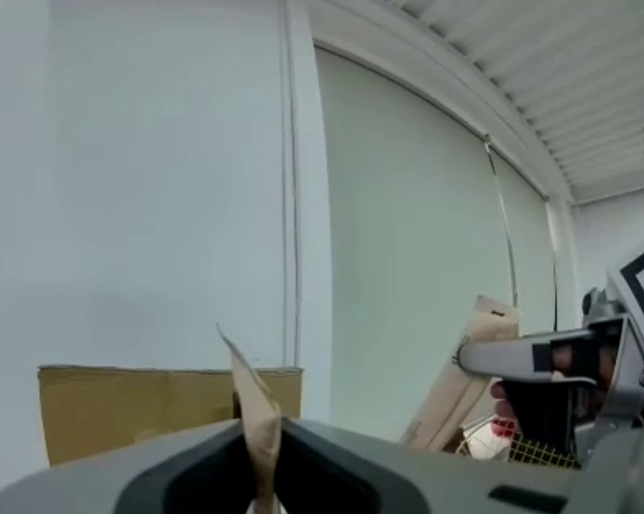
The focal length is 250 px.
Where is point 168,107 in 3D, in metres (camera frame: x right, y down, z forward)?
(-0.400, -0.442, 0.572)

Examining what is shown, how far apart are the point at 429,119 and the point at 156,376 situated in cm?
202.8

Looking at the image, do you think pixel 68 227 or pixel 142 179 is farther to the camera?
pixel 142 179

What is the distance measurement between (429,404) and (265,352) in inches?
17.11

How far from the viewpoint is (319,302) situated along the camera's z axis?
629mm

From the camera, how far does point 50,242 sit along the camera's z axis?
0.35 m

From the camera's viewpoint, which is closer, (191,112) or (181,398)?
(181,398)

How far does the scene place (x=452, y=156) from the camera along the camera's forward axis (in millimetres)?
1648

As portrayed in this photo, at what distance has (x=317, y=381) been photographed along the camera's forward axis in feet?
1.89

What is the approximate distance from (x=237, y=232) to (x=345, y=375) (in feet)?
2.06

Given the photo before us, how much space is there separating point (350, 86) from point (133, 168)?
1.22 meters

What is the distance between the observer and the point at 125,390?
35.2 centimetres

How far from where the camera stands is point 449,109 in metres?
1.80

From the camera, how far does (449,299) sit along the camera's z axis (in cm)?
125.5

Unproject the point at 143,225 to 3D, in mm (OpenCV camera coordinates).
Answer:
(-400, -87, 477)

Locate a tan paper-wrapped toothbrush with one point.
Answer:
(257, 449)

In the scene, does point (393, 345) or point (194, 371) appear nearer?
point (194, 371)

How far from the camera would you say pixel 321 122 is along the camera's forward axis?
2.614 feet
